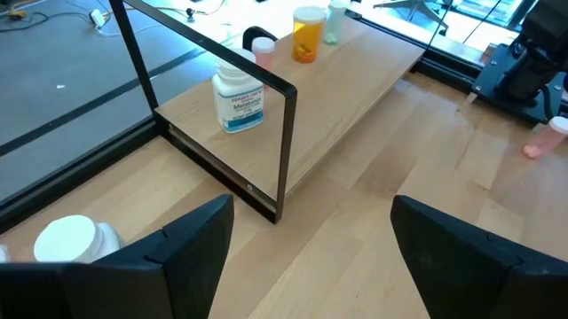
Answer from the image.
To tow the pink bottle near (553, 134) closer to the centre of the photo, which side of it should the rope be tied to, right or left?
left
If a cursor that belongs on the pink bottle near (553, 134) sat on the white bottle near (237, 89) instead, which way would it be off, left or right?
left
Which direction, left or right, would the white bottle near (237, 89) travel in this view if relocated farther from the gripper on the same side?
left
